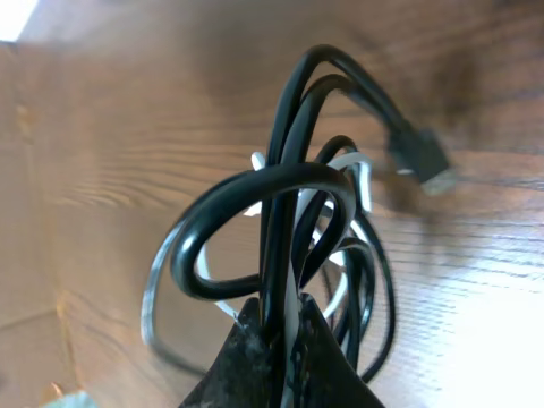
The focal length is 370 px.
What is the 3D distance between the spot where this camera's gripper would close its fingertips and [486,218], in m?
0.128

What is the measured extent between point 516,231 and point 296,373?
0.146 meters

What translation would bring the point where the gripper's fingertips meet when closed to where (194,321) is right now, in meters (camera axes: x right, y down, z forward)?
(-0.083, 0.092, 0.300)

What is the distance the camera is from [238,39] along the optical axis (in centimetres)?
26.8

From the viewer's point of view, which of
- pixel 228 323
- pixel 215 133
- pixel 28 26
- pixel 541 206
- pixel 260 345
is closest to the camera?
pixel 260 345

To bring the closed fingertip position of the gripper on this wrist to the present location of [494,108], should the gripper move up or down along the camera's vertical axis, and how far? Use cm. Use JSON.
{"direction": "up", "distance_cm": 7.6}

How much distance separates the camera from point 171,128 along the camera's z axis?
0.358 m

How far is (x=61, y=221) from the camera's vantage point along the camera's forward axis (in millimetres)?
720

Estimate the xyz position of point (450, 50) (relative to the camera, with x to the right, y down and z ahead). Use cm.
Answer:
(8.2, -7.1, 16.8)

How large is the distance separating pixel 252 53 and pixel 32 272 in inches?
31.88

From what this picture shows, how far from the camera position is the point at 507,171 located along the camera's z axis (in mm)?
161

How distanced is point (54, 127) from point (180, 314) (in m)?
0.450

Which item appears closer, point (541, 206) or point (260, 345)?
point (260, 345)

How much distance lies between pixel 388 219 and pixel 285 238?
5.38 inches

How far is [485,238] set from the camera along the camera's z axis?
0.172m

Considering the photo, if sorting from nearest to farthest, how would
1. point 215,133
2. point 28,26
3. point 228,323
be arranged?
point 215,133, point 228,323, point 28,26

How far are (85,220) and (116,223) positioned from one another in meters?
0.138

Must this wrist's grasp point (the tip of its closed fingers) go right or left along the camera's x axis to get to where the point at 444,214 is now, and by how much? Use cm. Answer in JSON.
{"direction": "right", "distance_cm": 8.7}

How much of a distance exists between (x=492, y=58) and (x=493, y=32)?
0.011 metres

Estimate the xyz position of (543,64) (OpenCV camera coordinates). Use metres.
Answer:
(0.108, -0.056, 0.145)

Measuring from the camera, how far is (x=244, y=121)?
11.02 inches

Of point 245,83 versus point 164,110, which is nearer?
point 245,83

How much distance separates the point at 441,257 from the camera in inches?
7.42

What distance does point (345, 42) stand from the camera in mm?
206

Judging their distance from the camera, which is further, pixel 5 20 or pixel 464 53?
pixel 5 20

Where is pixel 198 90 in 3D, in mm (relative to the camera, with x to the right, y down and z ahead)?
(-63, -98, 314)

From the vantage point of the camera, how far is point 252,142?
277 millimetres
